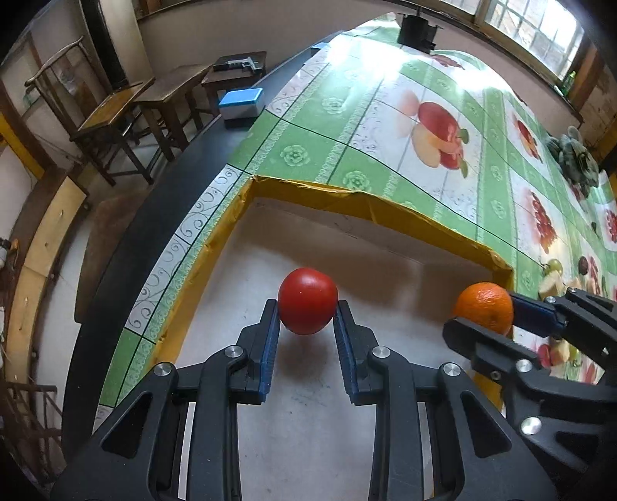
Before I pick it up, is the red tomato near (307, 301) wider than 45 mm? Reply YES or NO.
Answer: NO
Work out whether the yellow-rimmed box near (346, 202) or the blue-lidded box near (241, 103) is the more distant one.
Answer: blue-lidded box
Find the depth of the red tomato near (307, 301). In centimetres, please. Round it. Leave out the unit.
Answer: 11
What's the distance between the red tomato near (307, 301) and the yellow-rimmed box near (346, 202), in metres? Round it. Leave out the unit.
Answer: 0.06
